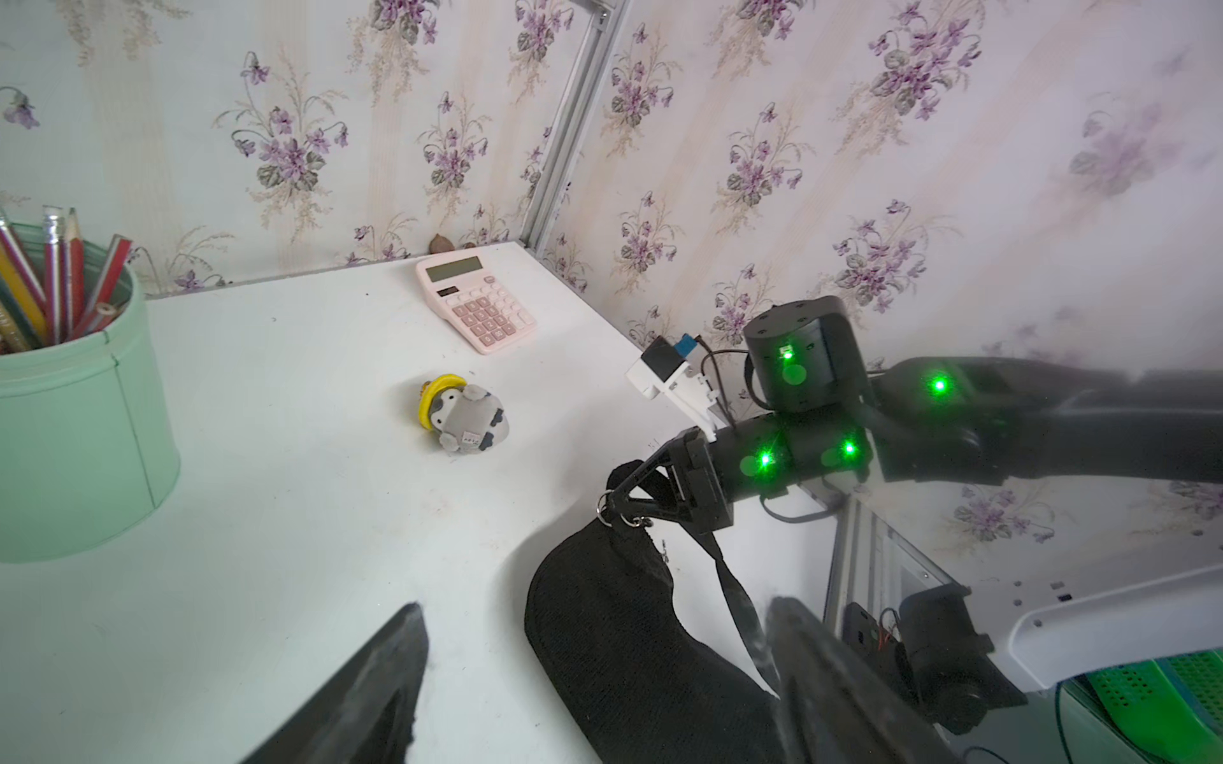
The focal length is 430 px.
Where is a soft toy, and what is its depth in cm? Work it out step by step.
Location: (460, 412)
Opposite edges: (444, 375), (477, 451)
Size in the image = √((477 - 444)² + (451 - 375)²) = 83 px
Physical size ≈ 8.0 cm
Depth = focal length · physical size / size in the image = 430 · 8.0 / 83 = 41.4 cm
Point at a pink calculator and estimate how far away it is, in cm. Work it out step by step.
Location: (469, 298)
Opposite edges: (433, 256), (509, 344)
Size in the image = √((509 - 433)² + (344 - 256)²) = 116 px
Physical size ≈ 15.0 cm
Depth = focal length · physical size / size in the image = 430 · 15.0 / 116 = 55.6 cm
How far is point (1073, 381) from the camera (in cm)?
26.2
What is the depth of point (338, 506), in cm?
35.1
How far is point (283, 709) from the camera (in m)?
0.26
